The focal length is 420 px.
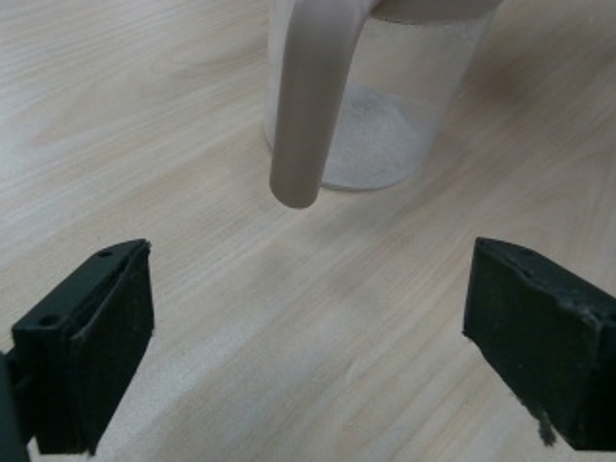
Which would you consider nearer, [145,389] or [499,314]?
[499,314]

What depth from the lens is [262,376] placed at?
0.430 feet

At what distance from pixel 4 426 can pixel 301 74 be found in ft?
0.315

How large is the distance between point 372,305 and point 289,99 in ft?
0.256

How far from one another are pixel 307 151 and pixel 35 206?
112 mm

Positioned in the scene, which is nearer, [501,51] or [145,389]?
[145,389]

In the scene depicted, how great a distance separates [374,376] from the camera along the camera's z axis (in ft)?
0.448

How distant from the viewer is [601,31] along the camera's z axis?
1.004 feet

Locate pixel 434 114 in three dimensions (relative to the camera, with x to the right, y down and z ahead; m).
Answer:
(0.048, -0.045, 0.165)

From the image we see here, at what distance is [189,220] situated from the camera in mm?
163

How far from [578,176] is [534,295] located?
0.543 feet

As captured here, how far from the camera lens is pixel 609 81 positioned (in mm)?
267

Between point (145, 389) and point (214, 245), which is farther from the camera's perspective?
point (214, 245)

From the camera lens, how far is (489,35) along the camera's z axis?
28.4 centimetres

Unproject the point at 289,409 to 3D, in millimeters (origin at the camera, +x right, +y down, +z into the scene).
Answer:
(-6, 54, 127)

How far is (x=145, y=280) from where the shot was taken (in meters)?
0.088

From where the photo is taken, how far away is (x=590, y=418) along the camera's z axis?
2.67 inches

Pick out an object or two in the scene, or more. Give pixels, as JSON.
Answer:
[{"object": "clear jug", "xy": [380, 106]}]
